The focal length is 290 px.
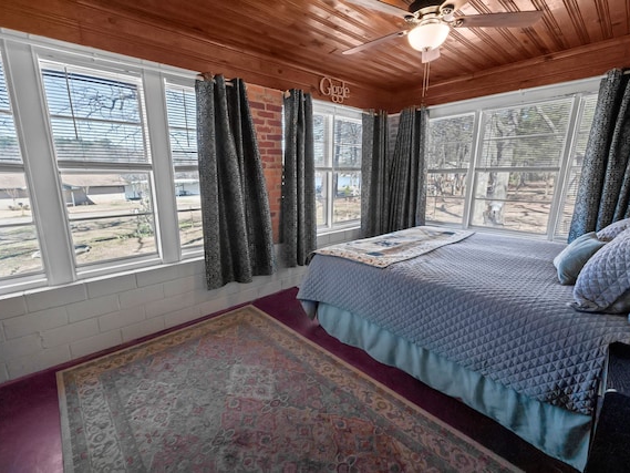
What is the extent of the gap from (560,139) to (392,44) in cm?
184

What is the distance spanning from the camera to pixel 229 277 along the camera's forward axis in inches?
98.0

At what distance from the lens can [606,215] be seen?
2387 mm

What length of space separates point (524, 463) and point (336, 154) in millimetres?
2973

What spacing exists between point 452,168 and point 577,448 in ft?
9.48

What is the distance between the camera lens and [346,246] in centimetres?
226

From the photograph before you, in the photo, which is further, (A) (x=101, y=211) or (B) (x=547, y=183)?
(B) (x=547, y=183)

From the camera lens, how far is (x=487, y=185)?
3.26 meters

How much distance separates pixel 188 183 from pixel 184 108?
58cm

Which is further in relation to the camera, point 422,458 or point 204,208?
point 204,208

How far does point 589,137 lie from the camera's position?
248cm

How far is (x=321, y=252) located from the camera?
2177 mm

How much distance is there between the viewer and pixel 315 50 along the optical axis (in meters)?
2.44

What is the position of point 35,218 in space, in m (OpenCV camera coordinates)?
(-1.70, -0.11, 1.69)

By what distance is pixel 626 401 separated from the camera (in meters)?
0.78

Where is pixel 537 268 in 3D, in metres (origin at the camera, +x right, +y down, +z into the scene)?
(1.33, 0.19, 1.78)

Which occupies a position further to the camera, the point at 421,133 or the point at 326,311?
the point at 421,133

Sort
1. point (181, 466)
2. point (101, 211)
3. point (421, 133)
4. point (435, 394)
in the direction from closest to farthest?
point (181, 466), point (435, 394), point (101, 211), point (421, 133)

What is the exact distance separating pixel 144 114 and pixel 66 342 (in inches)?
63.9

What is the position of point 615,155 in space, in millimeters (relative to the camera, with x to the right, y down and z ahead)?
(2326, -629, 2323)

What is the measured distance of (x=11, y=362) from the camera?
164cm

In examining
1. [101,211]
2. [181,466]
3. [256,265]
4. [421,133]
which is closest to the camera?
[181,466]

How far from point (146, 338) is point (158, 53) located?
2061mm
